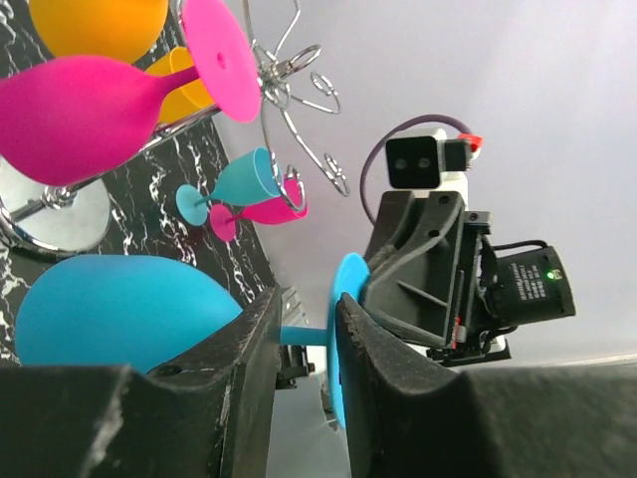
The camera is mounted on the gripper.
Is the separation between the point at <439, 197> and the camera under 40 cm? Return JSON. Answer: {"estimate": true}
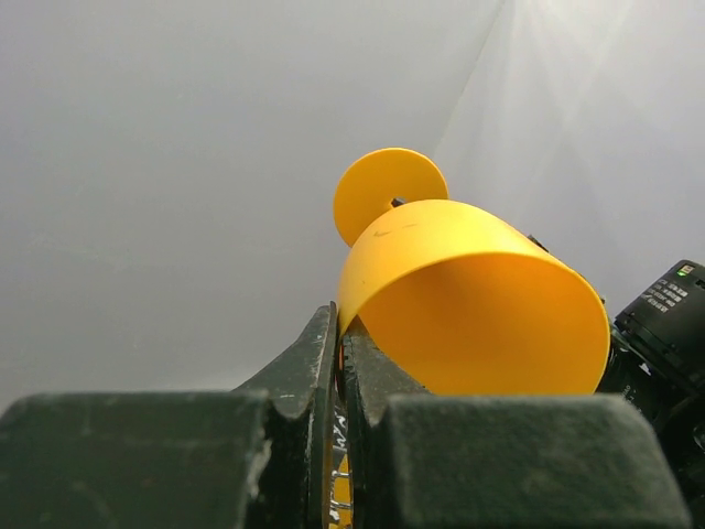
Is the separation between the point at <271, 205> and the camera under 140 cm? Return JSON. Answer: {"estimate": true}
